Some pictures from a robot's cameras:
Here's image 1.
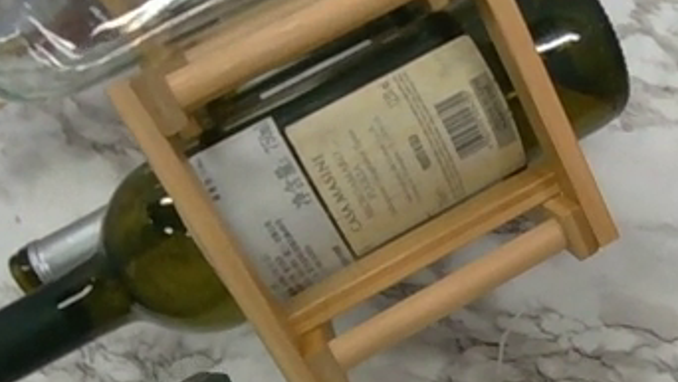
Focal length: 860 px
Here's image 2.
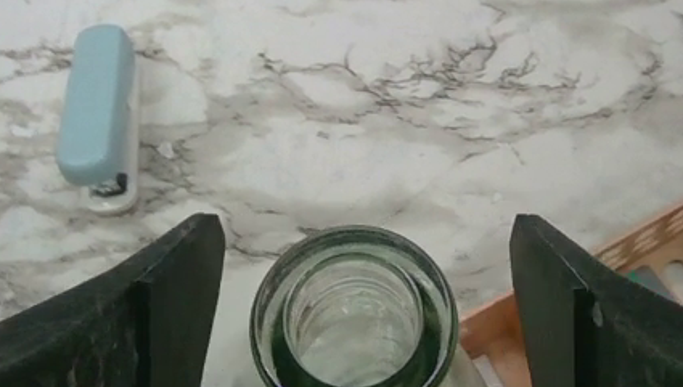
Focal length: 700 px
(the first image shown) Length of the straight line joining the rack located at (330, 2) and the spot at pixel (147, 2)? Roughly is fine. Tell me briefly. 8 cm
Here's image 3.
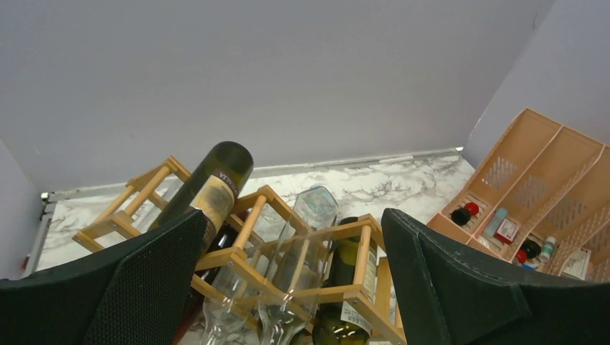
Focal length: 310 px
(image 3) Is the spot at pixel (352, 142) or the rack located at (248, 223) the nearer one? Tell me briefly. The rack located at (248, 223) is nearer.
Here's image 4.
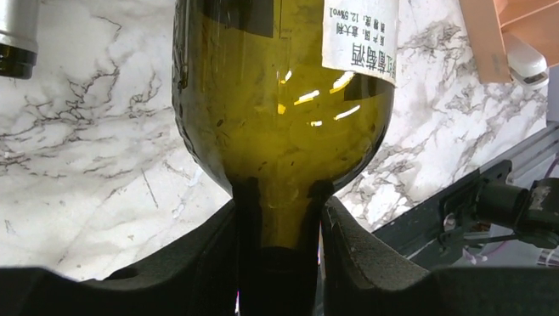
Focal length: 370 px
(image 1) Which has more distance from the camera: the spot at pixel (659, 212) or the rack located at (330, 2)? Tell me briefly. The spot at pixel (659, 212) is deeper.
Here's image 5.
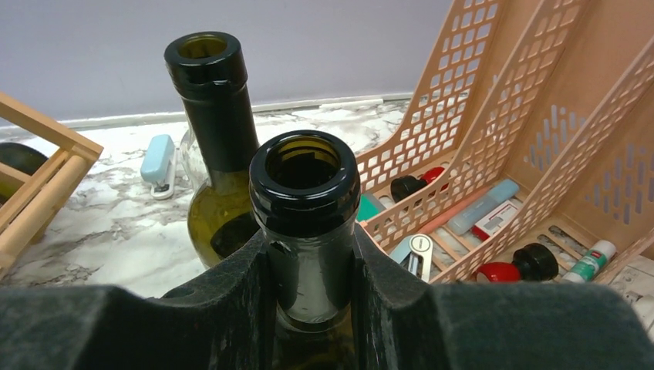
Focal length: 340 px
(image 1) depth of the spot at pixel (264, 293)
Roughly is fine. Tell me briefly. 30 cm.
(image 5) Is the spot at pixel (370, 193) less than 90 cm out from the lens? Yes
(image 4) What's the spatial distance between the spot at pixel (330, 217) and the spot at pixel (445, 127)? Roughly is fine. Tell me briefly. It's about 42 cm.
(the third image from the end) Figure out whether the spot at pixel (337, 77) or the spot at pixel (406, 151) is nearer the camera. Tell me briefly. The spot at pixel (337, 77) is closest.
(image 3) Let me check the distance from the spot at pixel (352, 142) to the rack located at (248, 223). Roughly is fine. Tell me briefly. Around 53 cm.
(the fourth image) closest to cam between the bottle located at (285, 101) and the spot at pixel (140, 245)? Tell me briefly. The bottle located at (285, 101), I think.
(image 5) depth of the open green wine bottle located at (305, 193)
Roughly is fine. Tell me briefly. Roughly 8 cm.
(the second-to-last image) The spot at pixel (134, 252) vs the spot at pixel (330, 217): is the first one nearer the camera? No
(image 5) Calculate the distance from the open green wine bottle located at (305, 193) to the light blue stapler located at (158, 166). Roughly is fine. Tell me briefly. Looks like 43 cm.
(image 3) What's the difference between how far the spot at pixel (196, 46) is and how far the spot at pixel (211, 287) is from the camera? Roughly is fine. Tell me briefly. Looks like 14 cm.
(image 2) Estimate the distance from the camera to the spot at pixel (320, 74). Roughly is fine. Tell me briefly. Its depth is about 43 cm.
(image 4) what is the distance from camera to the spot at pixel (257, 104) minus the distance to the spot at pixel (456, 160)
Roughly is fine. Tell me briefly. Roughly -40 cm.
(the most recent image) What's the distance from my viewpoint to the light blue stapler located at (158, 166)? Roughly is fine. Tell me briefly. Estimated at 44 cm.
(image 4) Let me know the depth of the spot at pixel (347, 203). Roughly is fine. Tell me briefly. It's about 39 cm away.
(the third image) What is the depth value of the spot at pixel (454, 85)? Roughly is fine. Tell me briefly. Approximately 84 cm.
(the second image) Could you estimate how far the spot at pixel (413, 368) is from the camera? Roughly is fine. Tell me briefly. 10 cm, roughly.
